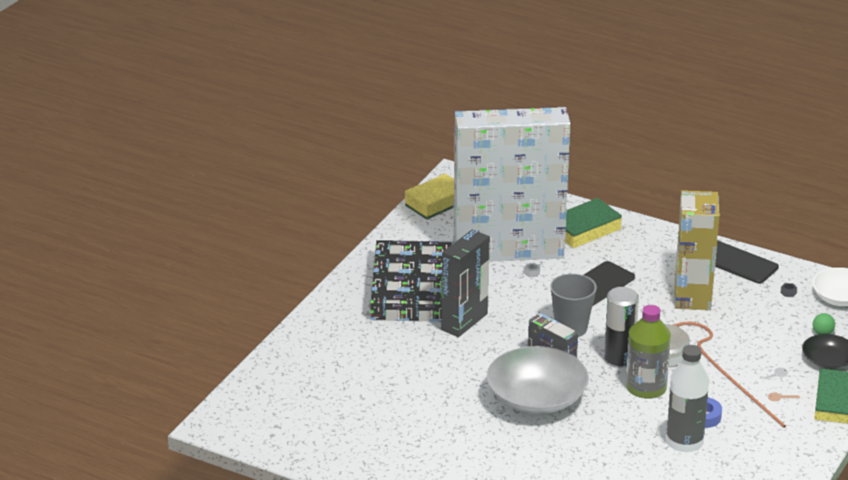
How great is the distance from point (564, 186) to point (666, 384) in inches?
17.54

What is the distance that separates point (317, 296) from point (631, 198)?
1586 millimetres

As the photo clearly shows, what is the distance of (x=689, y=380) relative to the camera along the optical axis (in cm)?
392.0

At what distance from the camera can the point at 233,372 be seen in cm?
416.5

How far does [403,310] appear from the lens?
4.278 m

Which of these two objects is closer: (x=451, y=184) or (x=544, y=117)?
(x=544, y=117)

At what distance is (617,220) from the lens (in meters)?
4.515

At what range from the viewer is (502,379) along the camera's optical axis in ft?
13.522

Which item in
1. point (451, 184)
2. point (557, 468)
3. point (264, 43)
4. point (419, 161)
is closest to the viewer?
point (557, 468)

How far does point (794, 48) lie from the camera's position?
6.376m

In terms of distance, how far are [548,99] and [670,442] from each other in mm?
2261

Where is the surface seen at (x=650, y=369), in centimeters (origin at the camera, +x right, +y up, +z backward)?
(37.2, -21.3, -407.5)

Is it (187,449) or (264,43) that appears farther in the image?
(264,43)

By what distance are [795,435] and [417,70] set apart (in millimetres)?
2443

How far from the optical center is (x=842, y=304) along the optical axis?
4308mm

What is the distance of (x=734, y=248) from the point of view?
4.469 m

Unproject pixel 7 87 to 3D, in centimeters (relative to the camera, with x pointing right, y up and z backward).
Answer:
(-103.9, 38.0, -619.1)
